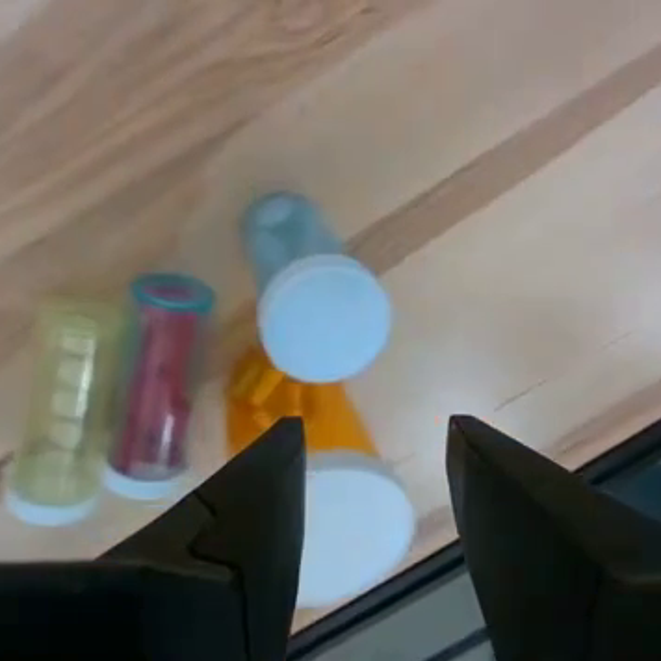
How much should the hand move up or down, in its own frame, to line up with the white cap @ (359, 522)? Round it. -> Down: 3 centimeters.
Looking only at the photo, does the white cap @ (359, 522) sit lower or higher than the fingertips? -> Lower.
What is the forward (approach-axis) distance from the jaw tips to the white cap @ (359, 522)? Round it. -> 2 centimeters.
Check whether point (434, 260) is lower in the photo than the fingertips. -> No.
